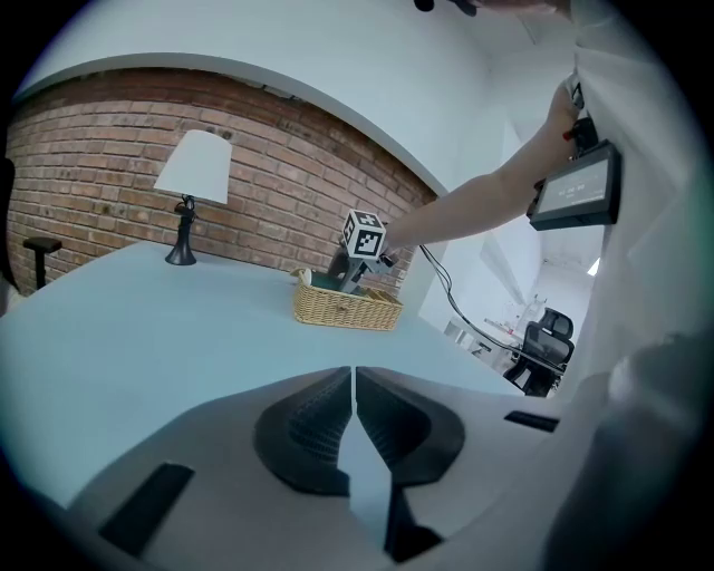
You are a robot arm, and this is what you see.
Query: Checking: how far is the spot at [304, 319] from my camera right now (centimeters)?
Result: 36.7 centimeters
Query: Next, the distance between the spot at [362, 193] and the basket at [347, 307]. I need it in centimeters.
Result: 57.2 centimeters
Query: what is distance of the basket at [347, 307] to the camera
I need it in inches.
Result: 15.8 inches
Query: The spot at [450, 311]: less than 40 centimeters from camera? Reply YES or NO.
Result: NO
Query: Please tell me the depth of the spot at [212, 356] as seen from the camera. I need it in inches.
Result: 7.2 inches
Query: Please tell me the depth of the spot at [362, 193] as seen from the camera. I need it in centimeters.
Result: 71.5 centimeters
